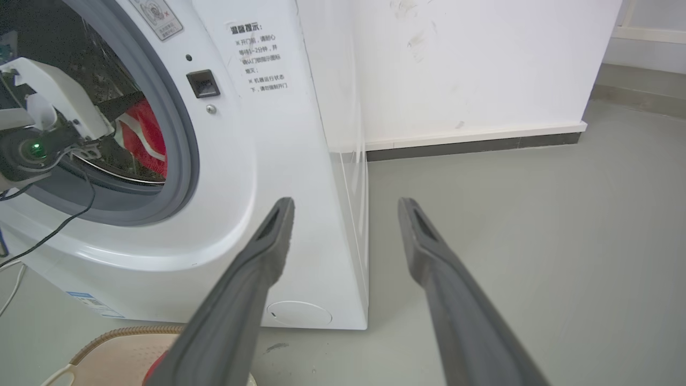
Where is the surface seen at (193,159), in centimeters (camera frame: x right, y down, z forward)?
(-16.1, -3.4, 28.6)

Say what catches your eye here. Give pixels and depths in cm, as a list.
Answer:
- sticker (260, 56): 19.2 cm
- grey porthole seal (182, 150): 27.4 cm

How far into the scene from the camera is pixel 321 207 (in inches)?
11.33

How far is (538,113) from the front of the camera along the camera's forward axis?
791 millimetres

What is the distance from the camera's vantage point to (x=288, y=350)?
508mm

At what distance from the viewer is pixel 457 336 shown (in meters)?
0.062

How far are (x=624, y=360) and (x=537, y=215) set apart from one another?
0.340 meters

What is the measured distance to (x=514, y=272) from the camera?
0.551m

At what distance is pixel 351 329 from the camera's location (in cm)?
52.0

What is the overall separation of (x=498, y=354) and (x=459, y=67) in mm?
838

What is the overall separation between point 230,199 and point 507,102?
83.3 cm

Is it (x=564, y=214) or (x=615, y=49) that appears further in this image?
(x=615, y=49)

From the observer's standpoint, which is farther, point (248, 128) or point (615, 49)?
point (615, 49)

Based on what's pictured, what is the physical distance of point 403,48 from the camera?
726 mm

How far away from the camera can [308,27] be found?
0.648 ft

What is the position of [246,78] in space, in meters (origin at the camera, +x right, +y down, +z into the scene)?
(-0.073, -0.087, 0.202)

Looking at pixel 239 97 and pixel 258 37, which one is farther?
pixel 239 97

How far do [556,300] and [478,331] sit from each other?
0.602 m
